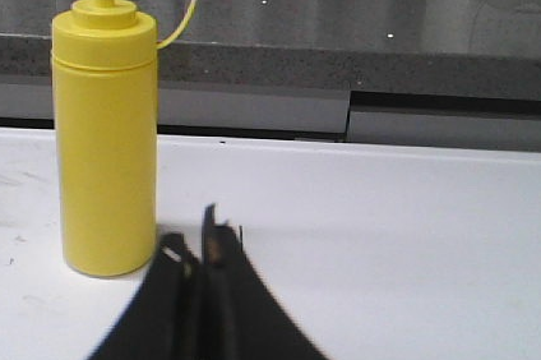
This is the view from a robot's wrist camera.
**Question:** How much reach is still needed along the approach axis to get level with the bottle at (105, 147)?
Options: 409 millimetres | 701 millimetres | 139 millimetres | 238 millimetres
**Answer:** 238 millimetres

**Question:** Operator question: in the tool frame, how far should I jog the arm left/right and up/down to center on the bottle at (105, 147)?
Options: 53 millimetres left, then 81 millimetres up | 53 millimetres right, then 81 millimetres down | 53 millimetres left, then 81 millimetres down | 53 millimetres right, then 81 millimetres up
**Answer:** 53 millimetres left, then 81 millimetres down

